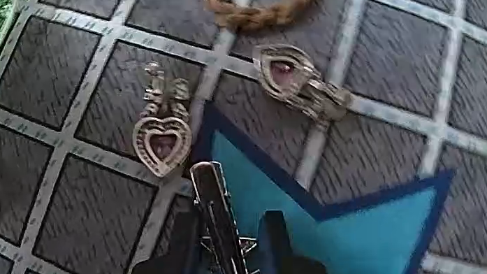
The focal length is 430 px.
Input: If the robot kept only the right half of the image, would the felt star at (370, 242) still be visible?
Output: yes
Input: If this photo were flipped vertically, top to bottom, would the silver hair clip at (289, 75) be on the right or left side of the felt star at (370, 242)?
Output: left
